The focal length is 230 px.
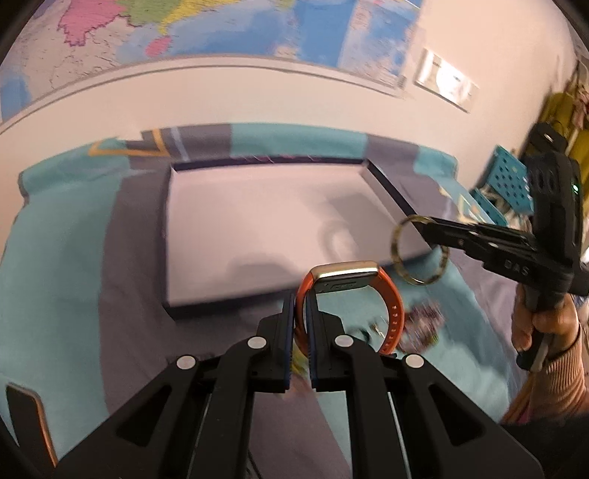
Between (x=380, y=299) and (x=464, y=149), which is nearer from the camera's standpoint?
(x=380, y=299)

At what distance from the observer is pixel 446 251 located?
0.18m

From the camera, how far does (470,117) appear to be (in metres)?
0.43

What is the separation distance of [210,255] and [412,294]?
0.22 m

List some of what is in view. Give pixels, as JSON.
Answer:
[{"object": "sleeve", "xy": [557, 375]}]

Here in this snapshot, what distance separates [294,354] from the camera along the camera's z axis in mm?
158

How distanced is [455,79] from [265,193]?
515mm

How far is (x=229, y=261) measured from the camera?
20.8cm

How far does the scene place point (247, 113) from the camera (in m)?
0.32

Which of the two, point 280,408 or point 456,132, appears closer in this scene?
point 280,408

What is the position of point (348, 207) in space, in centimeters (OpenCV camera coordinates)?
(7.2, -4.3, 29.9)

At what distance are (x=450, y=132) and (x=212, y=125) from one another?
1.902 feet

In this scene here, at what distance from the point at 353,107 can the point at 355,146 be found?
7.6 cm

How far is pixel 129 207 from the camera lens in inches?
8.67

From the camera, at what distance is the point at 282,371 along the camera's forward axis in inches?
2.51

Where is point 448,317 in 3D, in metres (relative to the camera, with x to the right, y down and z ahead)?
(0.178, 0.091, 0.211)

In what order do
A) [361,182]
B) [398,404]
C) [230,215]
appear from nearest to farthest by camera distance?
[398,404] → [230,215] → [361,182]

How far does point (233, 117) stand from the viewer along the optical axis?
0.31 metres
